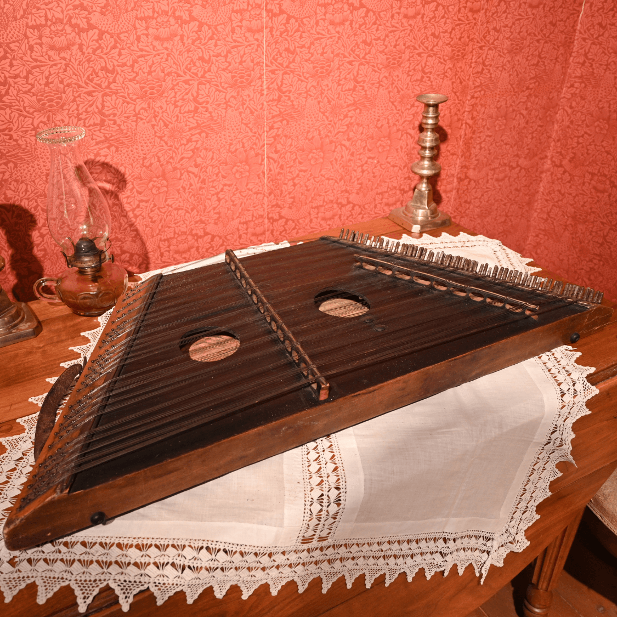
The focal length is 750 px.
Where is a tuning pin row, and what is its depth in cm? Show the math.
Position in the image: (474, 266)
Endpoints: (340, 233), (601, 300)
Apparent size = sqrt((601 - 340)^2 + (300 - 233)^2) = 269 px
Actual size ≈ 43.4 cm
Distance = focal length * actual size / apparent size = 750 * 43.4 / 269 = 121.0 cm
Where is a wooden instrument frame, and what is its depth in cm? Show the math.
Position in the image: (262, 435)
Endpoints: (16, 504), (608, 310)
Apparent size = sqrt((608 - 16)^2 + (504 - 310)^2) = 623 px
Actual size ≈ 80.1 cm
Distance = focal length * actual size / apparent size = 750 * 80.1 / 623 = 96.4 cm
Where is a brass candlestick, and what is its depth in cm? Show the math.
Position in the image: (426, 169)
Endpoints: (418, 232), (434, 94)
Apparent size = sqrt((434 - 418)^2 + (232 - 94)^2) = 139 px
Actual size ≈ 29.2 cm
Distance = focal length * actual size / apparent size = 750 * 29.2 / 139 = 157.6 cm
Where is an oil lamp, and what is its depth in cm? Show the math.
Position in the image: (78, 230)
Endpoints: (62, 126), (93, 315)
Apparent size = sqrt((93 - 62)^2 + (315 - 126)^2) = 192 px
Actual size ≈ 32.1 cm
Distance = focal length * actual size / apparent size = 750 * 32.1 / 192 = 125.4 cm
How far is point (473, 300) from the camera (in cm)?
114.5
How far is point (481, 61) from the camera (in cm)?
173.9
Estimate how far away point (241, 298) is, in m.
1.155
